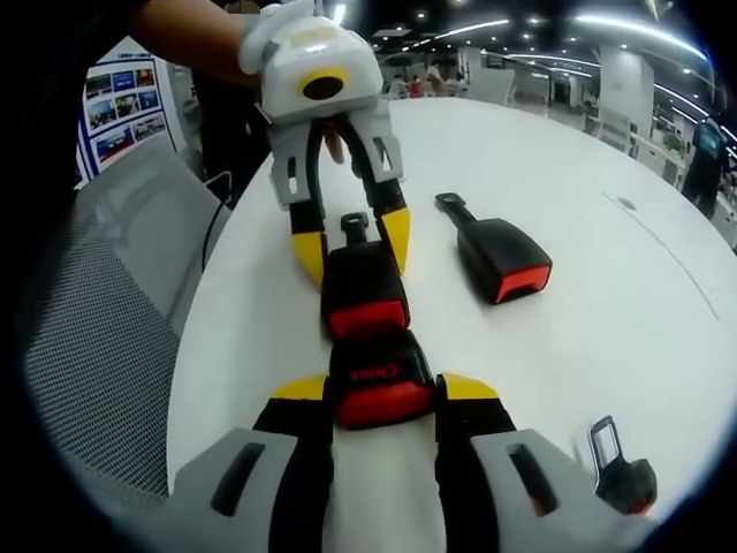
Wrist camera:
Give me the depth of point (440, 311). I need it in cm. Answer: 16.6 centimeters
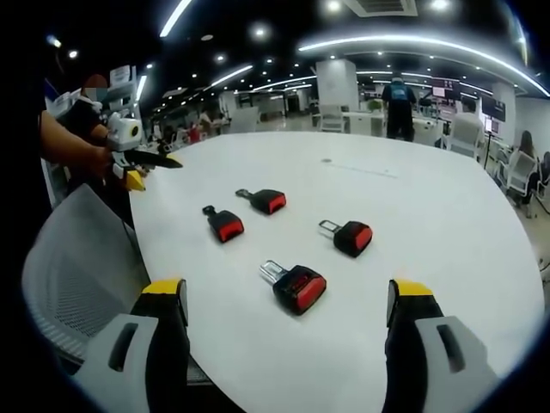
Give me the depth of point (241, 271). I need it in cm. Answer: 25.4 centimeters
